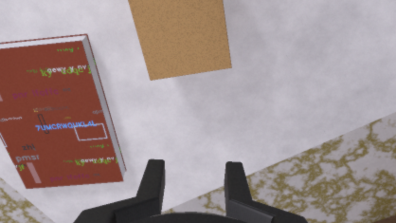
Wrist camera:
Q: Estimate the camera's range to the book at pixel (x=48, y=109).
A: 496mm
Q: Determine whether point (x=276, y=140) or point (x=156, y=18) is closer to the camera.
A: point (x=156, y=18)
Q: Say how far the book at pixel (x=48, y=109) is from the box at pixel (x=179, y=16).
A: 259mm
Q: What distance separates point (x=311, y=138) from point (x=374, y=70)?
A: 141mm
